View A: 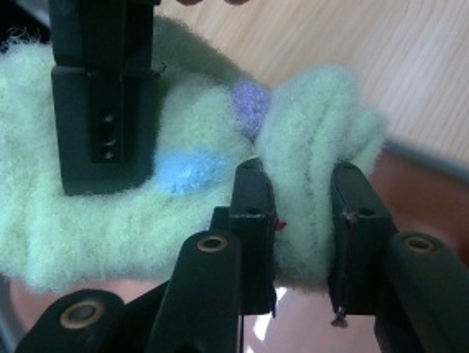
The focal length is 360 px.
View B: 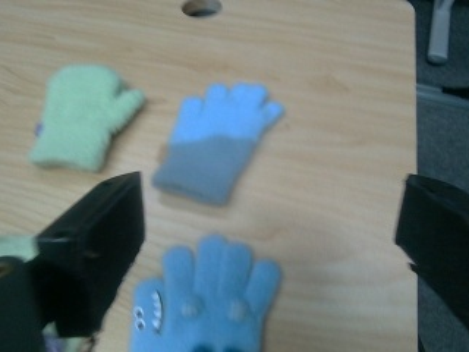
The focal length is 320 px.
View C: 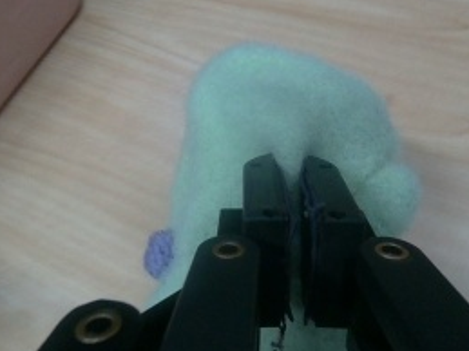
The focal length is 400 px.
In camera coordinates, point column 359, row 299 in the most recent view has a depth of 0.073 metres.
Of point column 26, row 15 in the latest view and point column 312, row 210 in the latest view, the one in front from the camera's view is point column 312, row 210 in the latest view.
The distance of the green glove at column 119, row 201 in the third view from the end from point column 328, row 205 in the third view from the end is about 0.055 metres.
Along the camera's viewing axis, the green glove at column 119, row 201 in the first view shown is 0.098 metres out.
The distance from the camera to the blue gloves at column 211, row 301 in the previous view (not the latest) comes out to 0.192 metres.
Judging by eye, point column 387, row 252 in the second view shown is 0.215 metres from the camera.
